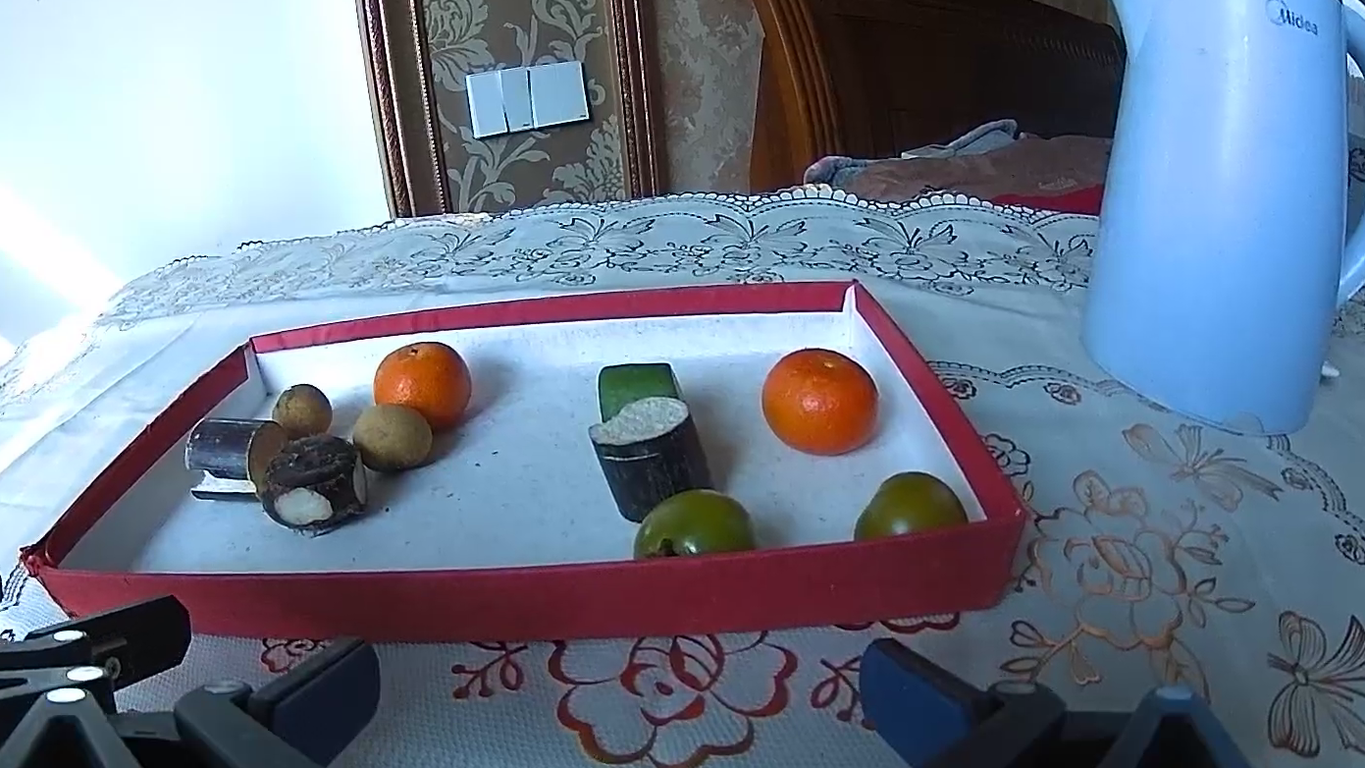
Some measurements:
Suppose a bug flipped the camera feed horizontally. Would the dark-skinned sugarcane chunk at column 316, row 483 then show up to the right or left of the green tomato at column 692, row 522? Right.
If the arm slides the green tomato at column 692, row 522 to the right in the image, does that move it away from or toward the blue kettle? Toward.
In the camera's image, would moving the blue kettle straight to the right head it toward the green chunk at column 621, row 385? No.
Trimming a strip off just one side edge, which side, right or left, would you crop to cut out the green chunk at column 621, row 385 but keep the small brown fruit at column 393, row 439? Right.
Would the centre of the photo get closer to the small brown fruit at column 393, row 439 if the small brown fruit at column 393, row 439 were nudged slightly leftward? No.
